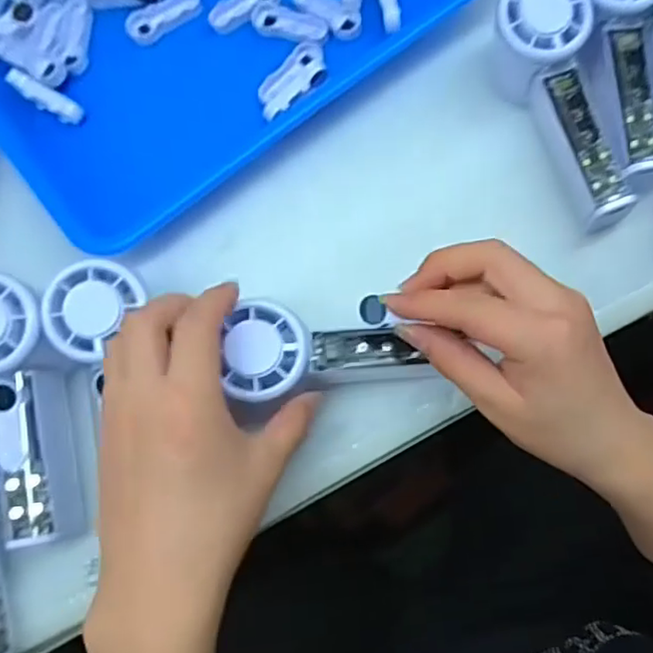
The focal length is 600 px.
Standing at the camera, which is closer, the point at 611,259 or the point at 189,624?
the point at 189,624

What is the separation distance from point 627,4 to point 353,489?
689mm

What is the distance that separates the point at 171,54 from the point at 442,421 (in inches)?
12.28

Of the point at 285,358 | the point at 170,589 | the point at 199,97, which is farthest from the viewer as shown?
the point at 199,97

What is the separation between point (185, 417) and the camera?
0.963 ft

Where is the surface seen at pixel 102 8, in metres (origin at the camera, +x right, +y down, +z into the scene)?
(-0.141, -0.209, 0.482)

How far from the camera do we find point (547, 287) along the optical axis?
0.898ft

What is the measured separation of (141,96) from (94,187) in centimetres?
7.6

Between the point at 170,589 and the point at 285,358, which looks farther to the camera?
the point at 285,358

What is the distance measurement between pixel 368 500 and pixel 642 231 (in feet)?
2.01

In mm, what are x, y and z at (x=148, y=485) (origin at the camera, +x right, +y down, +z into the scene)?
(-76, 75, 285)

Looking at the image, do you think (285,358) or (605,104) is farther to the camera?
(605,104)

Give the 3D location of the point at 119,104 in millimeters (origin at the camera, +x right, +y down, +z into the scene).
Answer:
(-129, -143, 465)

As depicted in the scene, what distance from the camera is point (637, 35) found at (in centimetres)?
38.1

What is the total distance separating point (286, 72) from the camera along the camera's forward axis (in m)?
0.44

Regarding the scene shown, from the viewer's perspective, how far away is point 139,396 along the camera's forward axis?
30.6cm

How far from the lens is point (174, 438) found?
0.953 feet

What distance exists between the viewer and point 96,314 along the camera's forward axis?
366 millimetres

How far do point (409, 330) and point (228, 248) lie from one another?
171 mm

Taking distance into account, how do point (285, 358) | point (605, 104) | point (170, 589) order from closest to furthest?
point (170, 589) < point (285, 358) < point (605, 104)

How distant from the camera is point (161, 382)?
307 millimetres

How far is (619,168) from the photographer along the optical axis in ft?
1.19

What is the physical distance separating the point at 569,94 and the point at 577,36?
3.3 centimetres
